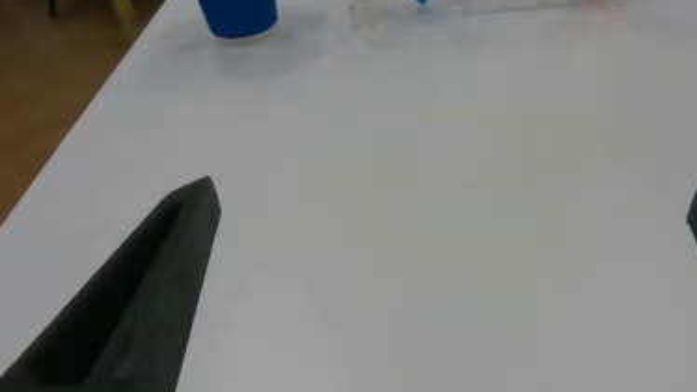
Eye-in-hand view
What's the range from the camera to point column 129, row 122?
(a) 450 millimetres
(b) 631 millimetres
a
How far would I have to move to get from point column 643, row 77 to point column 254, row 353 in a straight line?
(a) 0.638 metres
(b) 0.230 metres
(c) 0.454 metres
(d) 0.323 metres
d
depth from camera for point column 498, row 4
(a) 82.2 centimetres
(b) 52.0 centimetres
b
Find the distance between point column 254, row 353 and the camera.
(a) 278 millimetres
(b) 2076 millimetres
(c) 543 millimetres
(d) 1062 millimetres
a
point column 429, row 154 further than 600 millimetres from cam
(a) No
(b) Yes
a
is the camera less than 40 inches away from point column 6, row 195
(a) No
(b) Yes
a
